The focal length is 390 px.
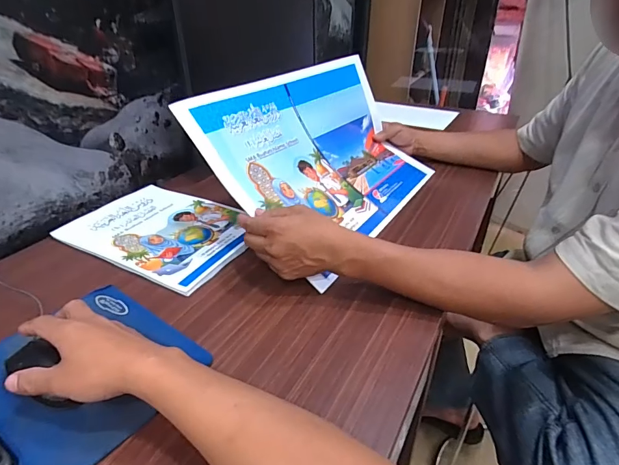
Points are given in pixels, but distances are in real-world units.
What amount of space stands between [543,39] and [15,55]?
1.80 m

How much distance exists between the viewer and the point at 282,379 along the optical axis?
1.298 feet

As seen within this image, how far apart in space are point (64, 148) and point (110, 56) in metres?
0.18

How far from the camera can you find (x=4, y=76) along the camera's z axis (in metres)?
0.55

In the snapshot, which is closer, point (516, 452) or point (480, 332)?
point (516, 452)

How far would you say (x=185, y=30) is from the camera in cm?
66.8

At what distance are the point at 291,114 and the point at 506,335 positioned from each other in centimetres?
56.6

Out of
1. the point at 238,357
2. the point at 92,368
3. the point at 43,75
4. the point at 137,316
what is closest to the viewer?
the point at 92,368

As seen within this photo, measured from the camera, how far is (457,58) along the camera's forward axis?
2362 mm

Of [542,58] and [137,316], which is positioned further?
[542,58]

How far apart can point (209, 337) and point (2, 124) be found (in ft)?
1.48

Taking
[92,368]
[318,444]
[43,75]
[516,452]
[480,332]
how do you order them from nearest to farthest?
[318,444]
[92,368]
[516,452]
[43,75]
[480,332]

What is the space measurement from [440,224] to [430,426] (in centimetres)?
77.9

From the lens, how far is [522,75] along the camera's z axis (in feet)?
5.79

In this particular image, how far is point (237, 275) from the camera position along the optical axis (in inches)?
21.05

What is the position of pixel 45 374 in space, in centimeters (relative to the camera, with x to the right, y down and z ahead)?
(-22.3, 11.9, 32.3)

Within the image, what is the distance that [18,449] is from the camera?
12.69 inches

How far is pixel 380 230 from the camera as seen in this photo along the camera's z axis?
25.80 inches

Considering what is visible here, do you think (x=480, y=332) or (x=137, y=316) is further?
(x=480, y=332)

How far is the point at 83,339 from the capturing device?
327mm

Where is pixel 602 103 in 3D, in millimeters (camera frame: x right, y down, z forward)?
(453, -200, 612)

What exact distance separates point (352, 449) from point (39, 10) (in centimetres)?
71.3

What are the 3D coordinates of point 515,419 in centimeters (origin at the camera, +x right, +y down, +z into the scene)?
(29.2, 26.5, 55.9)
